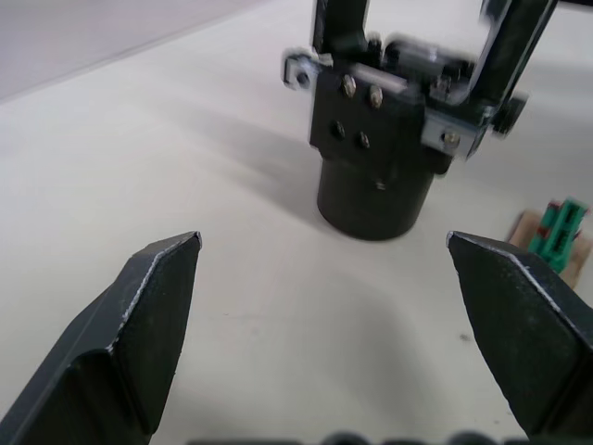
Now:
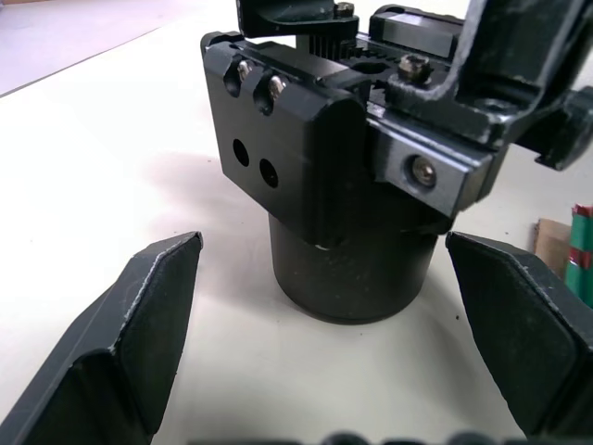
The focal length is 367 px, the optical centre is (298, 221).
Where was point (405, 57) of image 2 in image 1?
[440, 80]
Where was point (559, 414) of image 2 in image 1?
on the gripper
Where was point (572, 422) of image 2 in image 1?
on the gripper
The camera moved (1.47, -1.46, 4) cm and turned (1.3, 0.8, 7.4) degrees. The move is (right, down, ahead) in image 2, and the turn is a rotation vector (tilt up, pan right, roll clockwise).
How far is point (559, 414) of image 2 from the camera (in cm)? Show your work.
In image 1: it moves with the camera, so can't triangulate
Depth ≈ 6.1 cm
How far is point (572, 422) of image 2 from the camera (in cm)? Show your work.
In image 1: it moves with the camera, so can't triangulate
Depth ≈ 5.9 cm
